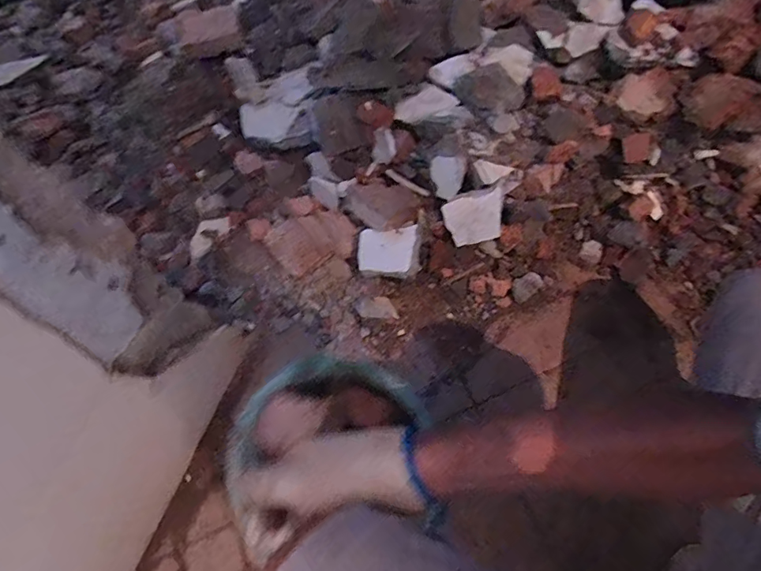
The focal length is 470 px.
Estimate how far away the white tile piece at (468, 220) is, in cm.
76.8
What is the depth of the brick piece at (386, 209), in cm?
76.2
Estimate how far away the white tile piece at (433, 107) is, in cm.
80.1
